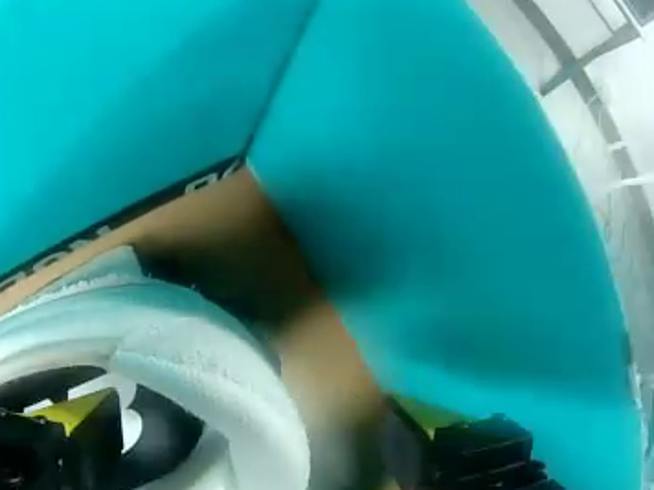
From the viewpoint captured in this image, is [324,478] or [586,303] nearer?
[586,303]

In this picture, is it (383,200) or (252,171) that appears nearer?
(383,200)

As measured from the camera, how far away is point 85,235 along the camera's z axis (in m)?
0.149

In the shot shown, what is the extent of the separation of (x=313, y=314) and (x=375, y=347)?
0.122ft

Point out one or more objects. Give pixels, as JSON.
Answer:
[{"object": "white sneaker", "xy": [204, 351]}]

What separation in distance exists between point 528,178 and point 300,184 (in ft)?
0.340

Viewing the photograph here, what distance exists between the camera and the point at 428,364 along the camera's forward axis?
0.505 ft

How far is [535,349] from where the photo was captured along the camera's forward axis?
100 mm

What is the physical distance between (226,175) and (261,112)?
0.054 m

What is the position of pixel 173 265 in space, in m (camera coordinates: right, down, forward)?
(-0.073, 0.010, 0.176)

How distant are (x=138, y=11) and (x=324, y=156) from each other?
0.291 ft

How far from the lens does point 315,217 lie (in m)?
0.171

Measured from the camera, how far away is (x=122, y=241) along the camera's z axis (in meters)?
0.167

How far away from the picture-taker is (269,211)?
20.0 centimetres

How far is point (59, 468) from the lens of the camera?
6.0cm

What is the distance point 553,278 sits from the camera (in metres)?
0.086

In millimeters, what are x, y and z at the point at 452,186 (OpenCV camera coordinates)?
(34, -16, 100)

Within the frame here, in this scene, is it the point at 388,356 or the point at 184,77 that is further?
the point at 388,356
